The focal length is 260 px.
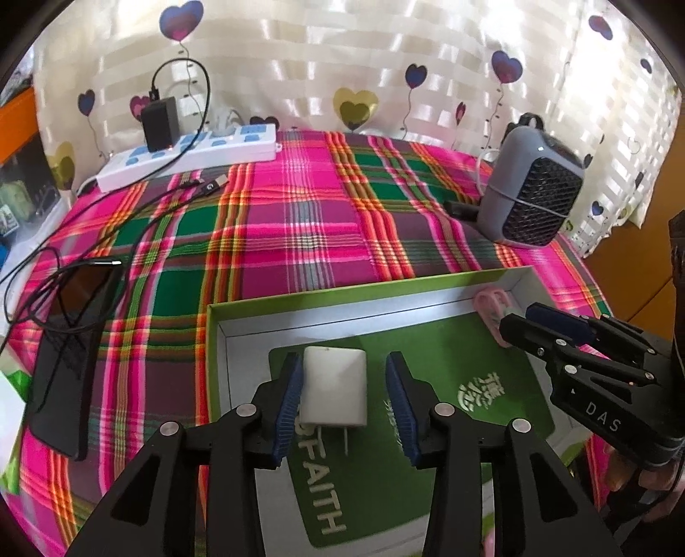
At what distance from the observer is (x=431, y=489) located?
0.357ft

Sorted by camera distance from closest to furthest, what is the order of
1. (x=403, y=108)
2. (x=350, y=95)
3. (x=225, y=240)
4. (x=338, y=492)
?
(x=338, y=492) → (x=225, y=240) → (x=350, y=95) → (x=403, y=108)

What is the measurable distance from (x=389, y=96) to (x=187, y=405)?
444 millimetres

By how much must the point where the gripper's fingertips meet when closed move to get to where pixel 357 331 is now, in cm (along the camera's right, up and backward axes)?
(1.0, 1.0, -3.0)

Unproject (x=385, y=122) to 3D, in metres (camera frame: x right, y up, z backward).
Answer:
(0.070, 0.273, -0.362)

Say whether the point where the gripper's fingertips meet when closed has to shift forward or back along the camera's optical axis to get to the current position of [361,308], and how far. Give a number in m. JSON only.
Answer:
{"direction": "forward", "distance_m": 0.027}

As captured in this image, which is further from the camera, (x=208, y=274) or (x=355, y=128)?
(x=355, y=128)

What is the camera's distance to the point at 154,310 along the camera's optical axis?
0.484 ft

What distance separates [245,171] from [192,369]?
0.219 m

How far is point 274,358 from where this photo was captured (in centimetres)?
14.4

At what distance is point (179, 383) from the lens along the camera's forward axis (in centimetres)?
12.5

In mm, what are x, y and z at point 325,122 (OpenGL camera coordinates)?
(-26, 261, -348)

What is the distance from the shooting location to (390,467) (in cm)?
11.6

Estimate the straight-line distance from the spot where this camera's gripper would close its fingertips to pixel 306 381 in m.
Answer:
0.021

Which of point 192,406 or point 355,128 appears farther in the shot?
point 355,128

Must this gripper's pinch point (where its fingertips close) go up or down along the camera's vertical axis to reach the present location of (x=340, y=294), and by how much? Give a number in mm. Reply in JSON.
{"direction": "up", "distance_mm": 33}

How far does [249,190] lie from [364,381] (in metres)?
0.207

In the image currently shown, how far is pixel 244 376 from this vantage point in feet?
0.443

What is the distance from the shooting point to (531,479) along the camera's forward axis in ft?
0.136

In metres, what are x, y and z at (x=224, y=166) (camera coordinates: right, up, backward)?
(-0.139, 0.148, -0.264)

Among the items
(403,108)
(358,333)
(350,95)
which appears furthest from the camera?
(403,108)

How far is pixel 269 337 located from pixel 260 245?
0.079 meters

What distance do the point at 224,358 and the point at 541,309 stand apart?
0.692 ft

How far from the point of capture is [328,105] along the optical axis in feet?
1.066

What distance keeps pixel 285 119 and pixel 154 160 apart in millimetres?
203

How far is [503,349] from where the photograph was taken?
0.551 ft

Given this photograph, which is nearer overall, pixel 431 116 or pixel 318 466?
pixel 318 466
